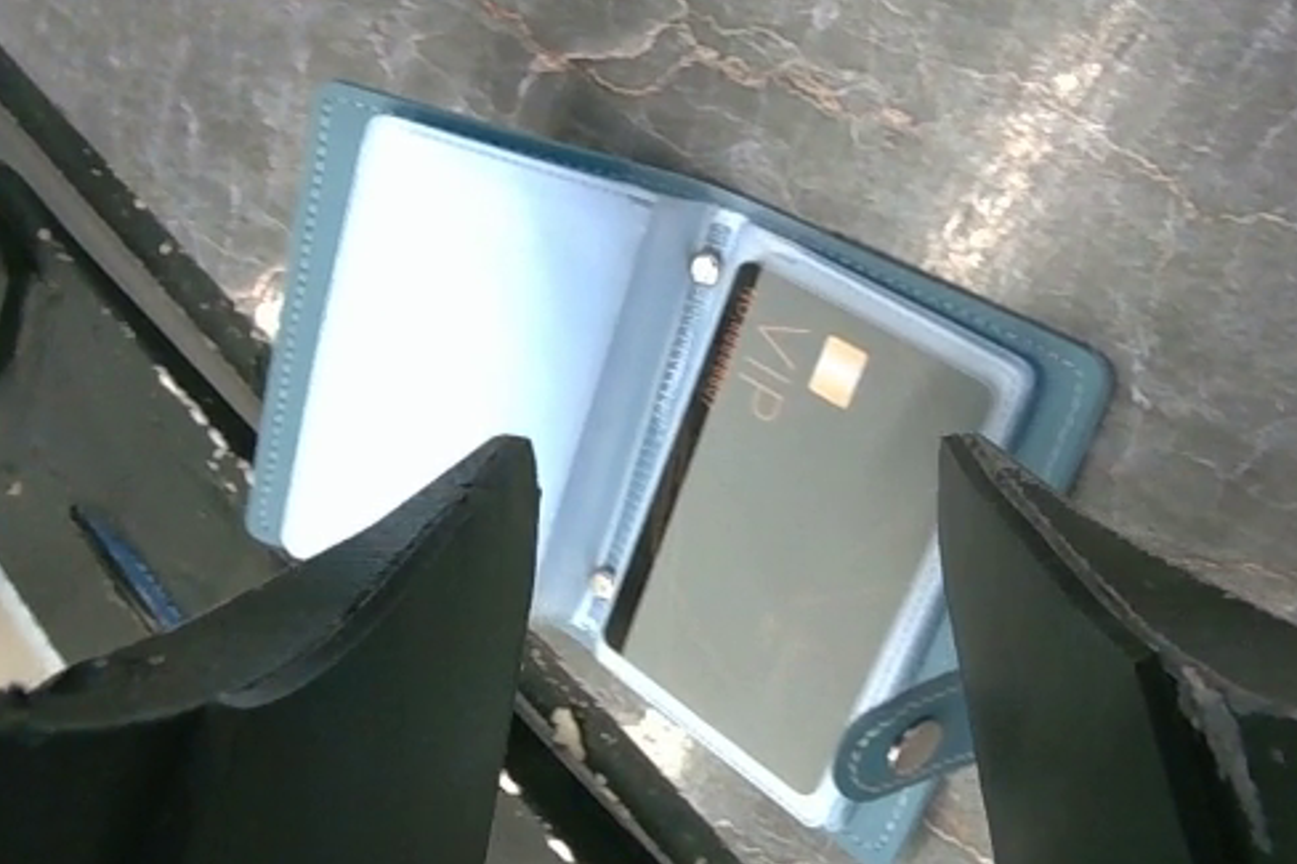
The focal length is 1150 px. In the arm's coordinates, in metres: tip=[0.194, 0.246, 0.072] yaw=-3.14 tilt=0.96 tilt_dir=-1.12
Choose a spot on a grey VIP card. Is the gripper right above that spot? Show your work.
Grey VIP card: at (788, 533)
Where the gripper would land: (907, 411)
Error right in the picture ≈ -0.023 m
Error up in the picture ≈ -0.024 m
Picture right, in the arm's axes = (cos(yaw), sin(yaw)) = (cos(-3.14), sin(-3.14)) = (-1.000, -0.002)
Picture up, in the arm's axes = (-sin(yaw), cos(yaw)) = (0.002, -1.000)
Move = error right · picture right + error up · picture up = -0.023 · (-1.000, -0.002) + (-0.024) · (0.002, -1.000) = (0.023, 0.024) m
New position = tip + move = (0.194, 0.246) + (0.023, 0.024) = (0.217, 0.270) m
Distance to move = √(0.023² + 0.024²) = 0.033 m
Lined up (within 0.02 m)? 0.033 ≥ 0.02, so no
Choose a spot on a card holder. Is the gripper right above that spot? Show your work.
Card holder: at (498, 307)
Where the gripper would land: (907, 411)
Error right in the picture ≈ -0.075 m
Error up in the picture ≈ 0.017 m
Picture right, in the arm's axes = (cos(yaw), sin(yaw)) = (cos(-3.14), sin(-3.14)) = (-1.000, -0.002)
Picture up, in the arm's axes = (-sin(yaw), cos(yaw)) = (0.002, -1.000)
Move = error right · picture right + error up · picture up = -0.075 · (-1.000, -0.002) + 0.017 · (0.002, -1.000) = (0.075, -0.017) m
New position = tip + move = (0.194, 0.246) + (0.075, -0.017) = (0.269, 0.229) m
Distance to move = √(0.075² + (-0.017)²) = 0.077 m
Lined up (within 0.02 m)? 0.077 ≥ 0.02, so no
